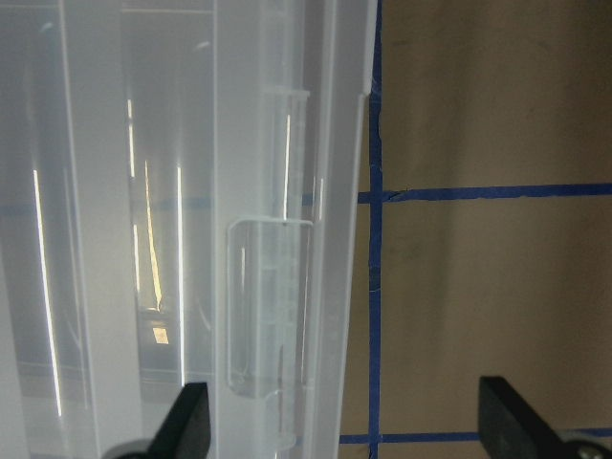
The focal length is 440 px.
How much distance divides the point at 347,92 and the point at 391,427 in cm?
33.9

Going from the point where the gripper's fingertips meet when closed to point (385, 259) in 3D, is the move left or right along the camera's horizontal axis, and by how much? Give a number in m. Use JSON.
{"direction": "right", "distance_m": 0.054}

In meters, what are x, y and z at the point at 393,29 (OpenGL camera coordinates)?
(0.063, 0.151, -0.338)

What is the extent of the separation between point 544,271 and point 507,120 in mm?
136

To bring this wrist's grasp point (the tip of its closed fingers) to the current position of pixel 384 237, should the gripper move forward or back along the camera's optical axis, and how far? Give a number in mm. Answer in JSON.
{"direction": "forward", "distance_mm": 220}

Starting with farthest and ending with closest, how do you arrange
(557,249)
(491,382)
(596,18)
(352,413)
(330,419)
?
(352,413), (557,249), (596,18), (330,419), (491,382)

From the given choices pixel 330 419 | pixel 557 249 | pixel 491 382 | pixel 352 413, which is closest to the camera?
pixel 491 382

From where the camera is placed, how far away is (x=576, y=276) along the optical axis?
1.271ft

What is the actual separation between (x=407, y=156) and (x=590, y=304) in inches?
8.48

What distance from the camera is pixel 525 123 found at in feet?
1.165

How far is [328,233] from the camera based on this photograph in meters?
0.227

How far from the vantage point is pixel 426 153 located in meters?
0.362

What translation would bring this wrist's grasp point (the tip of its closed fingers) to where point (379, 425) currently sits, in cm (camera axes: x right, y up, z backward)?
(5.4, -13.2, -26.8)

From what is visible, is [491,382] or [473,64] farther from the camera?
[473,64]

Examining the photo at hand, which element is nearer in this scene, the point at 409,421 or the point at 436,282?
the point at 436,282

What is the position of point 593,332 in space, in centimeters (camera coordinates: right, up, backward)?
(25.7, -9.7, -40.1)

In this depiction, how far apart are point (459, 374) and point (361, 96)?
0.301 meters

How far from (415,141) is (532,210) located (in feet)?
0.385

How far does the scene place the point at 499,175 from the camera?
0.366m

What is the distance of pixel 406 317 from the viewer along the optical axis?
15.69 inches

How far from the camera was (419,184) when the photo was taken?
1.208 feet

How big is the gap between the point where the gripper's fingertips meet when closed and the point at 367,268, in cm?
23.2

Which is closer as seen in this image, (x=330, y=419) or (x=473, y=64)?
(x=330, y=419)

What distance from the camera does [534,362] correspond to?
409mm

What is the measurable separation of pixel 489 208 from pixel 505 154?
0.152 feet

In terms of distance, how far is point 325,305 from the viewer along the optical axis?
22.9cm

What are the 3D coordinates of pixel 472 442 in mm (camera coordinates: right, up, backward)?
(158, -212, -432)
